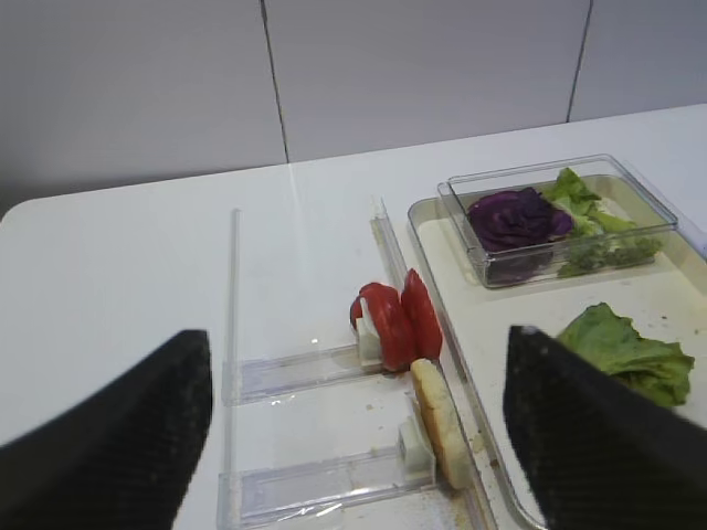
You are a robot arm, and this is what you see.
Check: the tomato slices seen at 396,319 lies to the left of the end effector?
Answer:
No
if the hand moves 70 cm straight ahead, does it still fall short of the tomato slices seen at 396,319
Answer:
No
